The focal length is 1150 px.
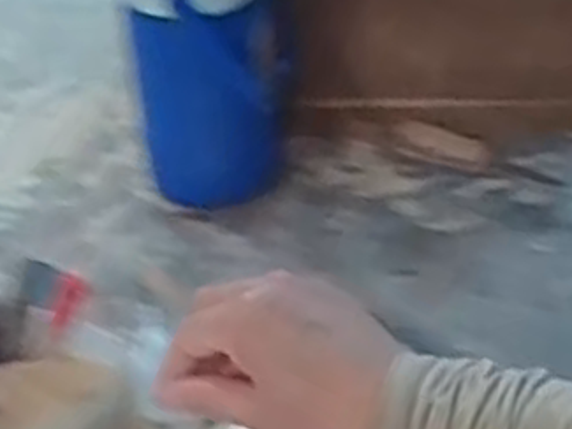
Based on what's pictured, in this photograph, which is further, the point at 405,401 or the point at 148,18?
the point at 148,18

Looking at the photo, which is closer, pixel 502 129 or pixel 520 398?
pixel 520 398

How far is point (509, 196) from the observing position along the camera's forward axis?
0.967 meters

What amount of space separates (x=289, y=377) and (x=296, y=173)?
0.528 m

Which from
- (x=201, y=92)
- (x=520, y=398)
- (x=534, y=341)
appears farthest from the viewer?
(x=201, y=92)

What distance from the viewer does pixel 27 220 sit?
957 mm

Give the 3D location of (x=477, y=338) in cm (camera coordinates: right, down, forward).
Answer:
(13.4, 8.7, 82.3)

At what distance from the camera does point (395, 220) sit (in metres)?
0.936

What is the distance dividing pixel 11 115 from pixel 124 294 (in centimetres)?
30.3

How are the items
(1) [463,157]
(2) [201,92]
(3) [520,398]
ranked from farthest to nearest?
(1) [463,157] → (2) [201,92] → (3) [520,398]

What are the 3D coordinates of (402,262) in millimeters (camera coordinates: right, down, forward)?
(88, 37, 884)

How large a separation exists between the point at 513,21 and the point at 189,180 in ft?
0.972

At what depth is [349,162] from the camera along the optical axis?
101.2 cm

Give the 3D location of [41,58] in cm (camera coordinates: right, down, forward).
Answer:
(-25.8, -16.5, 120.1)

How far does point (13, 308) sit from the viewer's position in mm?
707

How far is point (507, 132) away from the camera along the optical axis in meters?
1.027

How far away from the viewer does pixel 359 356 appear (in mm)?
472

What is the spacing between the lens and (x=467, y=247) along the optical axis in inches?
35.59

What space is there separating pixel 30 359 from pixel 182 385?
251mm

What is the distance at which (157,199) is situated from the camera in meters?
0.969

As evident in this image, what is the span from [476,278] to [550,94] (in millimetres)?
222

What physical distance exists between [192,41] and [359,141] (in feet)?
0.709

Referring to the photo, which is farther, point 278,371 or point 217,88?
point 217,88
